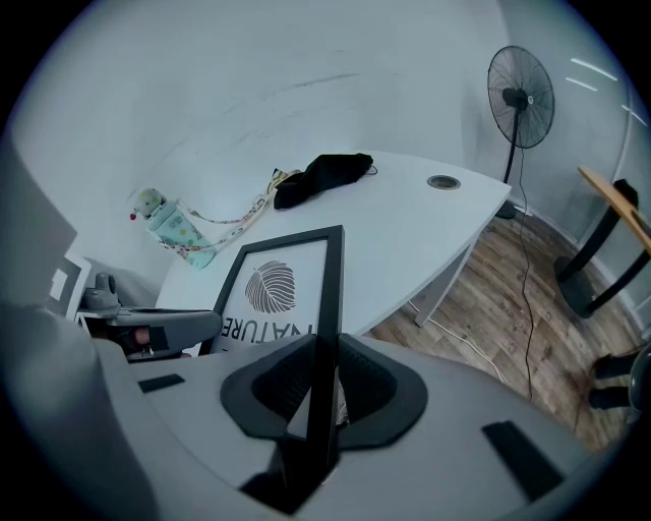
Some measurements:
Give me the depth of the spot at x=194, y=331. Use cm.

10.5 cm

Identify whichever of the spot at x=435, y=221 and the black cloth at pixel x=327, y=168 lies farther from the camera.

The black cloth at pixel x=327, y=168

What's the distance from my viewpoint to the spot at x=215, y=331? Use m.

0.120 m

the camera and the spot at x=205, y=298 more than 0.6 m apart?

No

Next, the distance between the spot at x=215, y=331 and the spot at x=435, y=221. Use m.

0.302 m

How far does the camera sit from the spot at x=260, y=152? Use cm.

46.3 cm

